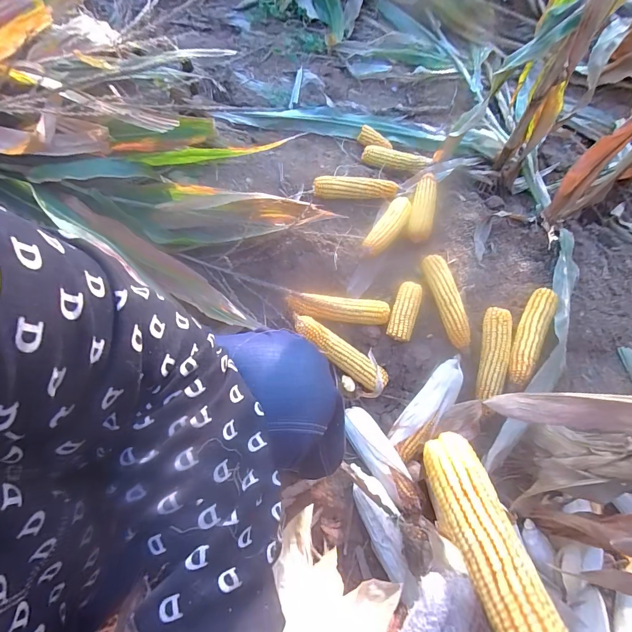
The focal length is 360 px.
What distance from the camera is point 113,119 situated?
0.80 meters

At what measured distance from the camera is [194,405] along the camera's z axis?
0.773 ft

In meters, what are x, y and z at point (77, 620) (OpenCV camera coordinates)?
(-0.170, 0.217, 0.259)

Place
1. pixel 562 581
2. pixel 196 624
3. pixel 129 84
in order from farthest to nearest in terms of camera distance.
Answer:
1. pixel 129 84
2. pixel 562 581
3. pixel 196 624

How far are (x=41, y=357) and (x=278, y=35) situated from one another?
139.8 cm

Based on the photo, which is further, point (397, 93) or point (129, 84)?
point (397, 93)

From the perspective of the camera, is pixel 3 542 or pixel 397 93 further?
pixel 397 93

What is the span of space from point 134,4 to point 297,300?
4.479ft

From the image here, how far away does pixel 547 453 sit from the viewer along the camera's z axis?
717 mm

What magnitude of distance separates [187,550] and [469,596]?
0.787ft

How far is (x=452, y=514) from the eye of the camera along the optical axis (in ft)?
1.11

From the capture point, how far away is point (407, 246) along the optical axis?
0.86m

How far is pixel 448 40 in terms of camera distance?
117.4cm

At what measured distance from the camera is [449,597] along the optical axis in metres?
0.30

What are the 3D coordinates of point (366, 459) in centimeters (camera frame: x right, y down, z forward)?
(9.8, 27.8, 70.5)

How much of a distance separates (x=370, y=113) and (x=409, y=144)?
0.541ft

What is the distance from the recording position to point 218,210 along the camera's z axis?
0.85 meters

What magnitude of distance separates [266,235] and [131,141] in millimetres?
386

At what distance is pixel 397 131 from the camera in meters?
1.11

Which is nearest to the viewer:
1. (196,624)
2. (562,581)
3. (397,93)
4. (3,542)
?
(3,542)

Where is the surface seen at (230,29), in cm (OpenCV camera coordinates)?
(-29.0, -97.6, 123.8)

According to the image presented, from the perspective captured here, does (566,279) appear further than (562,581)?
Yes

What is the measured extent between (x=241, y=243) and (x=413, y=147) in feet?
2.06
